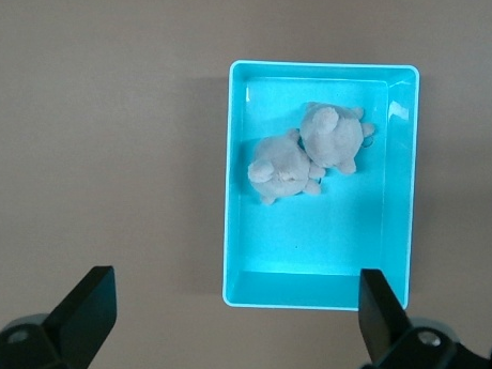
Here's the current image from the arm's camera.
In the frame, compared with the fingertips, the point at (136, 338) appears lower.
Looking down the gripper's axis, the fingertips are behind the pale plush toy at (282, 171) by 39.8 centimetres.
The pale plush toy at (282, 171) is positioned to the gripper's right.
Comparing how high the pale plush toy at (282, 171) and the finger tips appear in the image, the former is higher.
